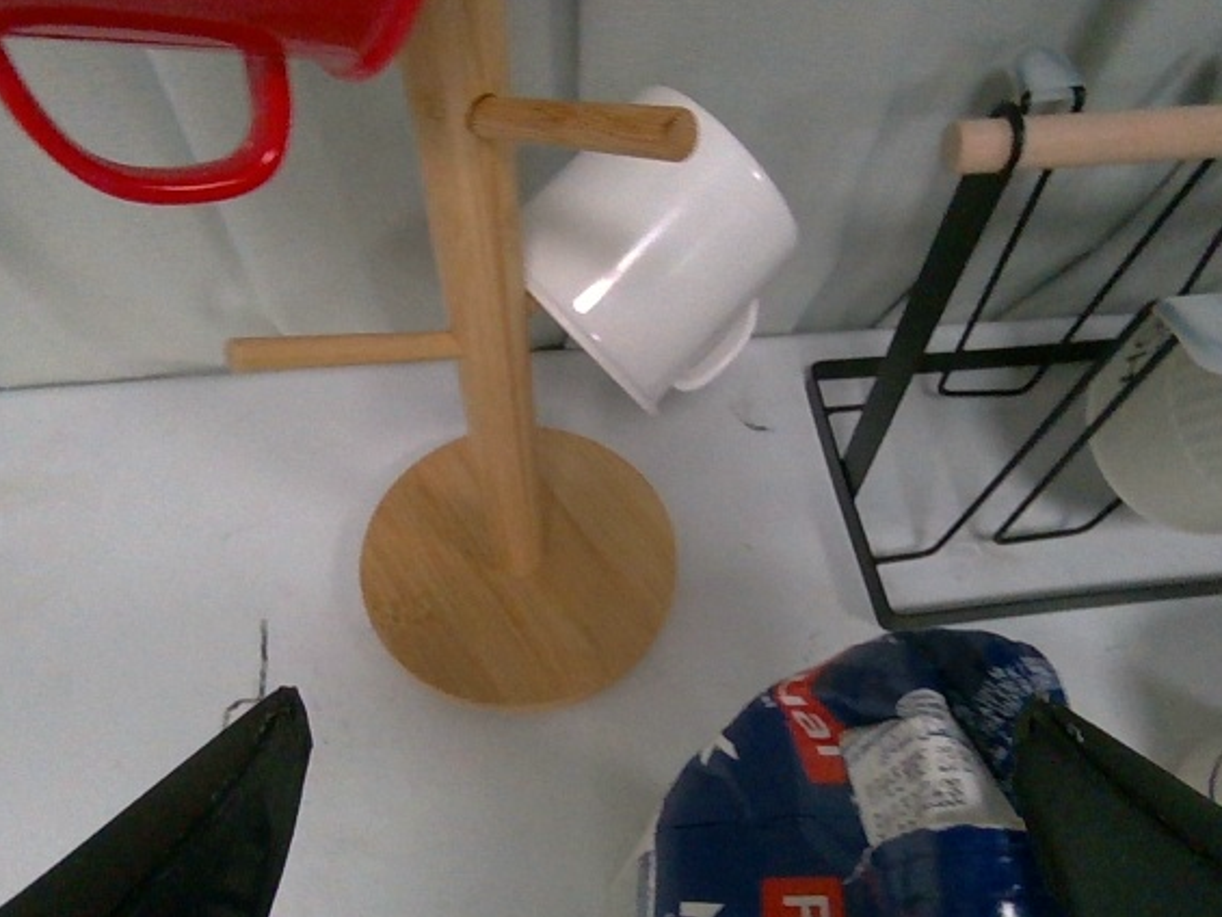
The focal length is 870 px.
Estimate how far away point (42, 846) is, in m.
0.30
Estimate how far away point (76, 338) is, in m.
0.37
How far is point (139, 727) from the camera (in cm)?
32.4
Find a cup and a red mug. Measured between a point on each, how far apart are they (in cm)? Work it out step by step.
Cup: at (649, 256), depth ≈ 22.7 cm
Red mug: at (342, 27), depth ≈ 13.2 cm
Gap across the image ≈ 5.7 cm
Depth gap = 22.7 - 13.2 = 9.5 cm
Straight-line distance = sqrt(gap across the image^2 + depth gap^2) = sqrt(5.7^2 + 9.5^2) = 11.1 cm
